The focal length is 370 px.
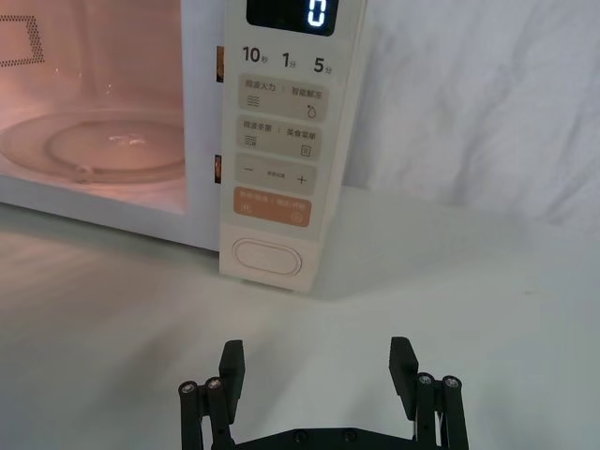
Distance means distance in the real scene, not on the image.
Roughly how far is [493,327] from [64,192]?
410 mm

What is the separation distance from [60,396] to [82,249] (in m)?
0.15

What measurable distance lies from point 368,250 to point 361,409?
189 millimetres

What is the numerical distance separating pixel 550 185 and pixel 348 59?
0.50 m

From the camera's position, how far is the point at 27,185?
34.5 cm

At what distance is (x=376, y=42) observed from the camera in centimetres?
51.0

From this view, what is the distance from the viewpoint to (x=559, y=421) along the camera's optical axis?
0.835 ft

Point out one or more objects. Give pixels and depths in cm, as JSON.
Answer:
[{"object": "orange key", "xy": [272, 208], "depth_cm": 27.4}]

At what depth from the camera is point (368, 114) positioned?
55.7 centimetres

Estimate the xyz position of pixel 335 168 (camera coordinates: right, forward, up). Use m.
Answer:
(0.025, 0.254, 0.040)

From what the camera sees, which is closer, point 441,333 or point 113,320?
point 113,320

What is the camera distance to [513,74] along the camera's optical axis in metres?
0.50

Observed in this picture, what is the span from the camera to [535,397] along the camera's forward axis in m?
0.27

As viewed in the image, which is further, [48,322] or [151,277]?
[151,277]

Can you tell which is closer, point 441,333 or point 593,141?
point 441,333

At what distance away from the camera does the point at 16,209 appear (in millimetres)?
373

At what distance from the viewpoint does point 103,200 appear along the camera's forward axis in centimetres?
33.5

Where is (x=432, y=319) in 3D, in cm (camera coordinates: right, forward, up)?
(11.7, 32.4, -8.1)
